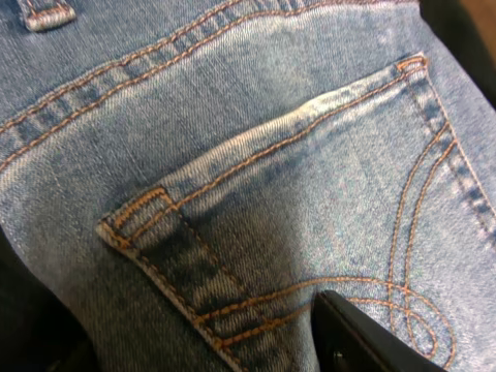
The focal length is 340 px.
### If the gripper moves 2 inches in the direction it points, is it still short of the jeans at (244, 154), or not?
(A) No
(B) Yes
(A)

### Tell me how to nudge the arm so it's aiming right at the jeans.
(A) right: 0.3 inches; up: 1.5 inches
(B) right: 0.3 inches; down: 1.5 inches
(A)

